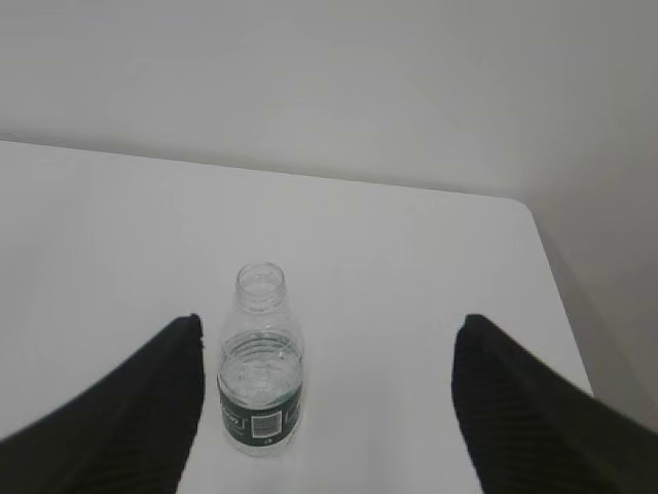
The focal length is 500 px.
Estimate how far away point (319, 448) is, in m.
0.399
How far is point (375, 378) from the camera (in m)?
0.450
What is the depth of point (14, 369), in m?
0.429
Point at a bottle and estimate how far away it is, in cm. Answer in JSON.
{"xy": [259, 360], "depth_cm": 32.0}
